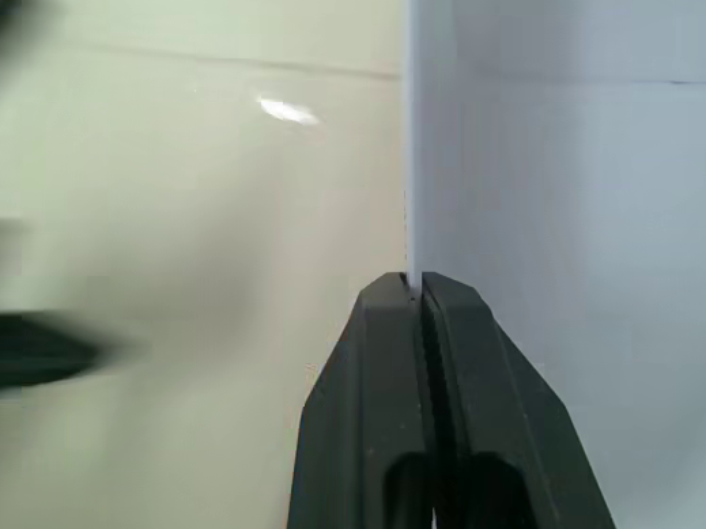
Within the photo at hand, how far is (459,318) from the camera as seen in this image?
0.071m

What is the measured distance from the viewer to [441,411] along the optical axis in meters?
0.068

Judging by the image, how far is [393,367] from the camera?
6.2cm

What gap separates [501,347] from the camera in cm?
7.3

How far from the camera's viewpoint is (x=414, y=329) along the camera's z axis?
0.225ft

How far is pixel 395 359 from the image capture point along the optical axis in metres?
0.062
